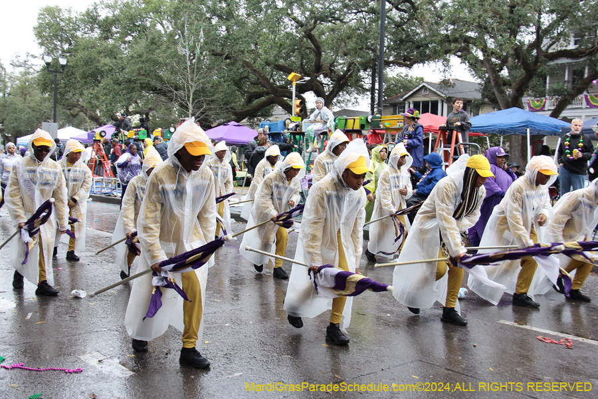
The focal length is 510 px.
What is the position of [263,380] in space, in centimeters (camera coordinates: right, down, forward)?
(-26, 131, 372)

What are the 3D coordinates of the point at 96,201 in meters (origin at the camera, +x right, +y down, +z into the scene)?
(-7.11, 0.08, 17.92)

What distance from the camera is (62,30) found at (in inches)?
1507

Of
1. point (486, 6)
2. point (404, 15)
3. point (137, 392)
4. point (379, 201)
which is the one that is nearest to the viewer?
point (137, 392)

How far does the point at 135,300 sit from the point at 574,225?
5.11 meters

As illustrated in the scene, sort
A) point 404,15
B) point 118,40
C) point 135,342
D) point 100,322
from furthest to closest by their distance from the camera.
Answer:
point 118,40 > point 404,15 > point 100,322 > point 135,342

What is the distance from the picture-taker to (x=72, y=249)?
7863mm

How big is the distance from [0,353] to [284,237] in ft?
12.1

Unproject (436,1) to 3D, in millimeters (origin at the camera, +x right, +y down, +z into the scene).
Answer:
(5840, -8372, 21656)

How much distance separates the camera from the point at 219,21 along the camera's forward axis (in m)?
27.1

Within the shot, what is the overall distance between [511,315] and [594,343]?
95 cm

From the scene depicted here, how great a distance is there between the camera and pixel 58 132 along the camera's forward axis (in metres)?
26.7

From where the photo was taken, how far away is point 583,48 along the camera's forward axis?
21250 millimetres

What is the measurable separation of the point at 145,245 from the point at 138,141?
50.4 feet

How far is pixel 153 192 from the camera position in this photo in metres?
3.92

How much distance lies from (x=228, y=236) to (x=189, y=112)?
24673 millimetres

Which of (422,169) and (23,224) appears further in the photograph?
(422,169)

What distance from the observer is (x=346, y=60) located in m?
27.6

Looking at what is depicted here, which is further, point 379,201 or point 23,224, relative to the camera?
point 379,201

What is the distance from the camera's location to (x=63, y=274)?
6852 millimetres

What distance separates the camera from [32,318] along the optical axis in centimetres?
498

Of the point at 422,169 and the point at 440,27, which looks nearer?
the point at 422,169

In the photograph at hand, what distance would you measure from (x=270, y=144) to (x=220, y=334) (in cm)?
871
